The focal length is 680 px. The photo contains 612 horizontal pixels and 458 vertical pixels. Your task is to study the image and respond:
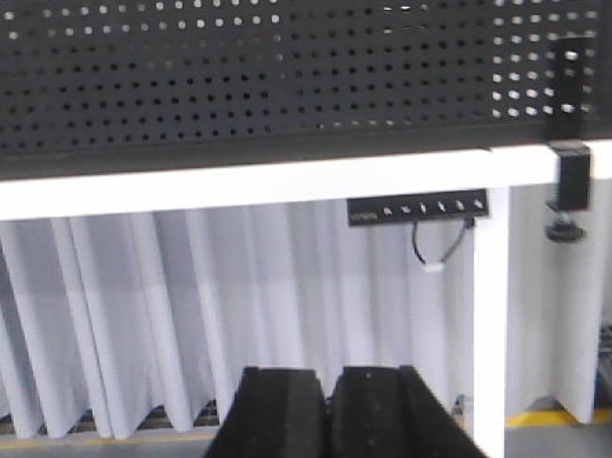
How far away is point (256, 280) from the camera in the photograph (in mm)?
1473

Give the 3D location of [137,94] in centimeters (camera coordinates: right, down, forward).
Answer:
(-15.0, -12.0, 61.9)

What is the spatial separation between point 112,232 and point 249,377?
1345mm

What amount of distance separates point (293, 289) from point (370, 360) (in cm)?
22.6

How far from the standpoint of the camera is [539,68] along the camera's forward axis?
60.9cm

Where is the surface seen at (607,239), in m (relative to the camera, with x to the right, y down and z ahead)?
(0.612, 0.021, 1.379)

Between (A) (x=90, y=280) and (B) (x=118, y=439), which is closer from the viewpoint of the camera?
(A) (x=90, y=280)

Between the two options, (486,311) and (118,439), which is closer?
(486,311)

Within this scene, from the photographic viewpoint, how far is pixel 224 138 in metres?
0.634

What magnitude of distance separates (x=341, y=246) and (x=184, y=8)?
864mm

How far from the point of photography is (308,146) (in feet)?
2.088

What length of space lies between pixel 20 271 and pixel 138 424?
44.3 cm

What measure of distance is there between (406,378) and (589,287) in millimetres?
1417

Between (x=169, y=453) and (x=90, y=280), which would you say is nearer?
(x=90, y=280)

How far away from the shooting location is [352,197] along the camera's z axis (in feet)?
2.057

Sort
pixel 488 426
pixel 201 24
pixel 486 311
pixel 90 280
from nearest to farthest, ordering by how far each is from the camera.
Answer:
pixel 201 24 → pixel 486 311 → pixel 488 426 → pixel 90 280

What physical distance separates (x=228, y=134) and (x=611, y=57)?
1.143 feet

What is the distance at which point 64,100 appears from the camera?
0.624 m

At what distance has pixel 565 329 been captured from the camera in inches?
58.20

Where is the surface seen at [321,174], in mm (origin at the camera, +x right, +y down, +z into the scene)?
(14, -50, 625)

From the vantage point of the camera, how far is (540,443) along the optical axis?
1482mm

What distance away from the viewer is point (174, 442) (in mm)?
1571

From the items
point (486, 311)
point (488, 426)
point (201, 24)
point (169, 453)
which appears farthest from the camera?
point (169, 453)
